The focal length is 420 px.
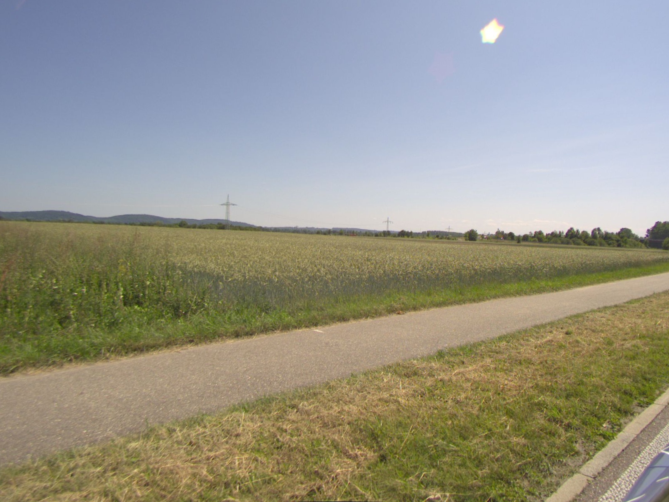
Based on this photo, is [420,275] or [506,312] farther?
[420,275]

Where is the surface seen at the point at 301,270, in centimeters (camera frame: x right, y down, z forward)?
(-91, 54, 1165)

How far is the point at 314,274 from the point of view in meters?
11.5

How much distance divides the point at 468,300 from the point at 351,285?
3.68 metres

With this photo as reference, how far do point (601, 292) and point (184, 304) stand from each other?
14733 millimetres

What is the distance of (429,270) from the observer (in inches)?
516

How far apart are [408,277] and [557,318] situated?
4911 millimetres

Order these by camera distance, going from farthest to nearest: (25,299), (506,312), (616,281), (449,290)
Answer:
(616,281) > (449,290) > (506,312) > (25,299)

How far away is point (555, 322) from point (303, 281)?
572cm

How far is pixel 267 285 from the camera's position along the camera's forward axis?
10.3m

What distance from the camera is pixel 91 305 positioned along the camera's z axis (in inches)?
324

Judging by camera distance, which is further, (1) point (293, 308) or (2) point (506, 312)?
(2) point (506, 312)

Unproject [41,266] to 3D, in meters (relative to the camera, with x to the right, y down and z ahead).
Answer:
(-6.25, 0.32, 8.95)

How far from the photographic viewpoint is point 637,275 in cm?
2318

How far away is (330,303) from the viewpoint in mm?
9796

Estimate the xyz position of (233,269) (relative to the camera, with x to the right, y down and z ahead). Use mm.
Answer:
(-3089, 548, 12833)

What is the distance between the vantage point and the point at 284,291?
9791 mm

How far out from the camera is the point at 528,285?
1526cm

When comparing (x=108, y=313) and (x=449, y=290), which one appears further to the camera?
(x=449, y=290)

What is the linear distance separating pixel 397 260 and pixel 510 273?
4504mm

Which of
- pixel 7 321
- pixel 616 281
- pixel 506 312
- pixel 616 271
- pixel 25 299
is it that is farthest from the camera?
pixel 616 271

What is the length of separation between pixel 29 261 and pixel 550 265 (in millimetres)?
21678

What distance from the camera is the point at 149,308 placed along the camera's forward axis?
896 centimetres
